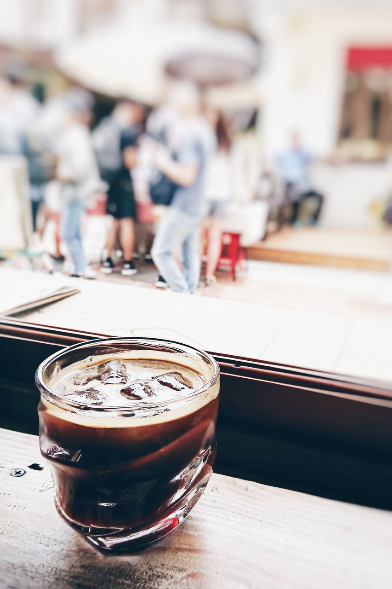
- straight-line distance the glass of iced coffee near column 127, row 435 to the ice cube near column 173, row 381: 0.044 m
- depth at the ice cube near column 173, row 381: 0.333 m
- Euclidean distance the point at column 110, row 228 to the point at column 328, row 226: 0.138 m
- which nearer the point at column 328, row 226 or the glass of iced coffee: the glass of iced coffee
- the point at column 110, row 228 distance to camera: 0.432 m
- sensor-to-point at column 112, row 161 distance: 0.423 m
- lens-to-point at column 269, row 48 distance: 0.384 m
